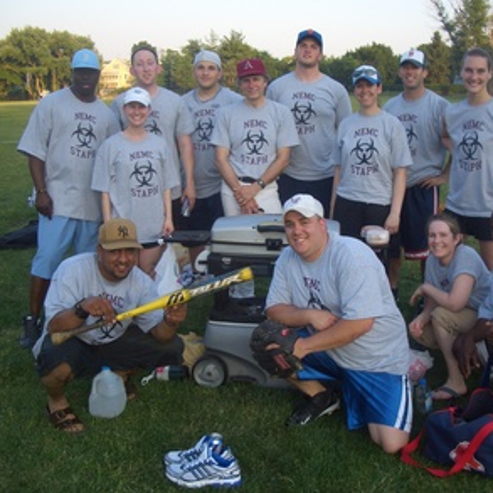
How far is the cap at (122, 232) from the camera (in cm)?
317.0
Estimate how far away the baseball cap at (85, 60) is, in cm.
380.0
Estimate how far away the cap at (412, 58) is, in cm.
456.4
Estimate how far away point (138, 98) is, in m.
3.650
